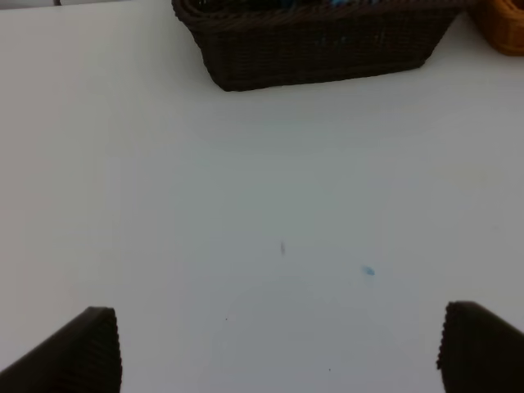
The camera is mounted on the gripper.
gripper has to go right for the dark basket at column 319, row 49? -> Yes
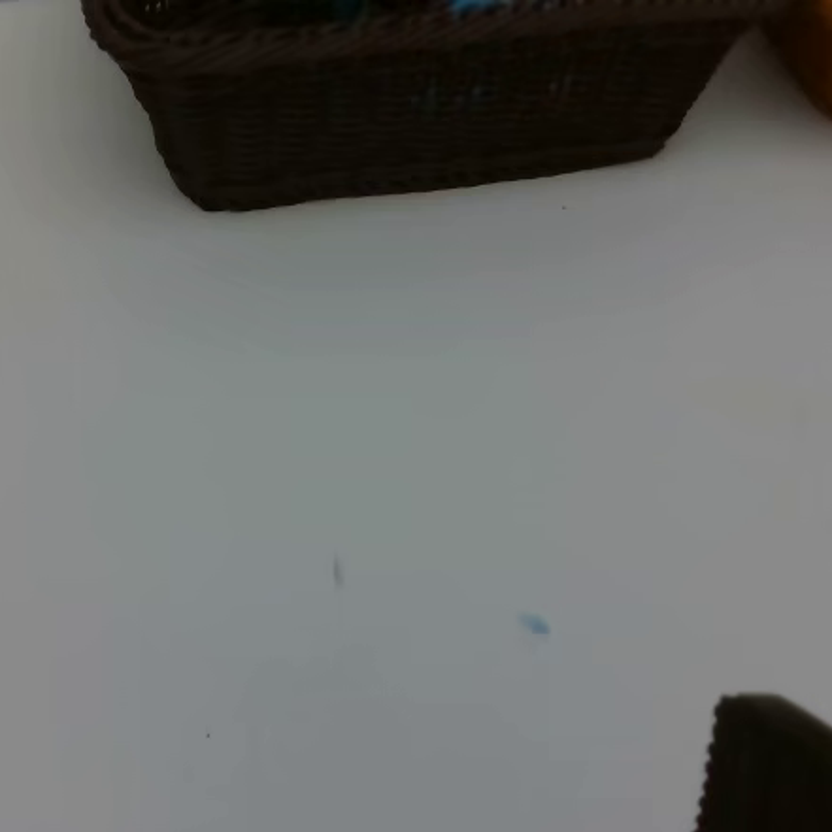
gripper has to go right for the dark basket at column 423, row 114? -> Yes
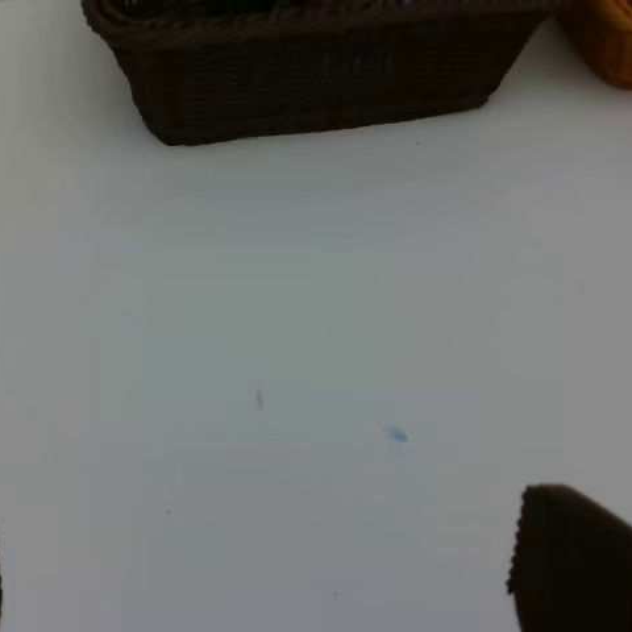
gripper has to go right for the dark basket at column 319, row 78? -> Yes
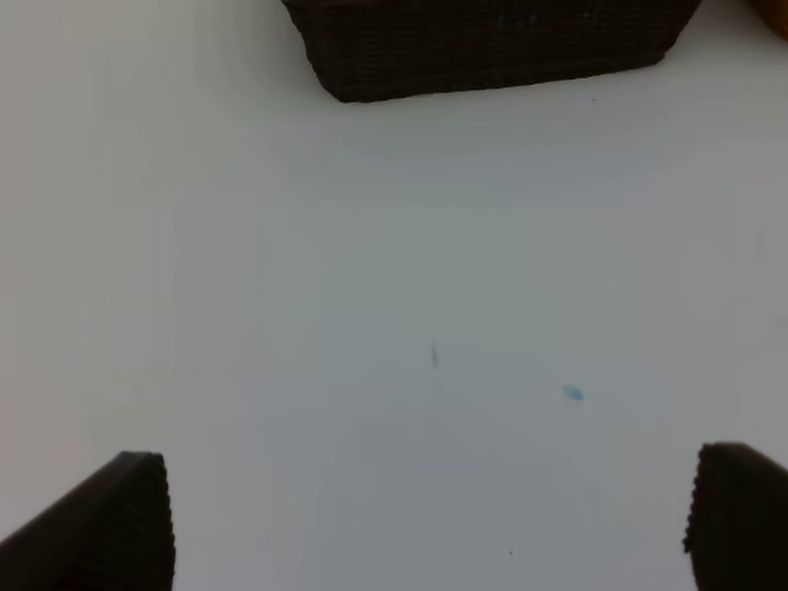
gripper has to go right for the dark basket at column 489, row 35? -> Yes
